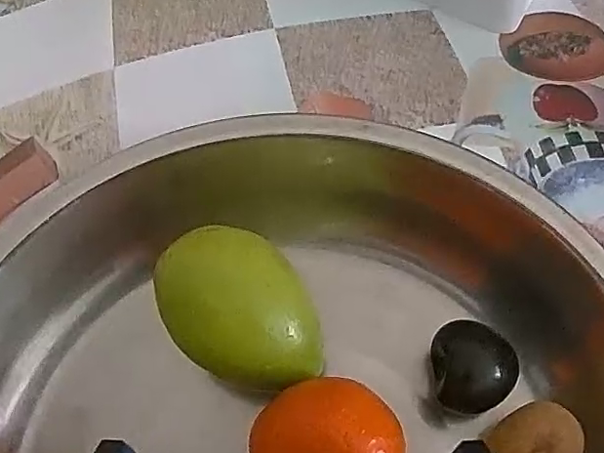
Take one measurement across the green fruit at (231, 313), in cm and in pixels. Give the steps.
Real size ≈ 3.8 cm
Edge pixels: (175, 342), (300, 280)
Apparent size = √((300 - 175)² + (342 - 280)²) = 140 px
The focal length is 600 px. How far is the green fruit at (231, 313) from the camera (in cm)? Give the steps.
Distance from the camera = focal length × real size / apparent size = 600 × 3.8 / 140 = 16.3 cm
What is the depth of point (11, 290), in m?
0.172
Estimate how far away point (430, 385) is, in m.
0.176
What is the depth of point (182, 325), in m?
0.161
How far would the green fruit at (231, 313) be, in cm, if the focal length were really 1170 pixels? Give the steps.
Distance from the camera = focal length × real size / apparent size = 1170 × 3.8 / 140 = 31.8 cm
